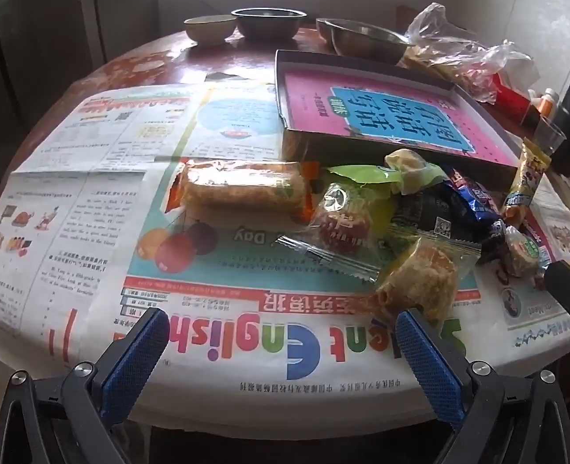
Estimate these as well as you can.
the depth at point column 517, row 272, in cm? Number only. 15.8
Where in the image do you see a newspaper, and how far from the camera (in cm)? column 71, row 203, 18.0 centimeters
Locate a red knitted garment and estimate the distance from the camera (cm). Can't see any red knitted garment
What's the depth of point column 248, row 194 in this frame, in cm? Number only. 16.4
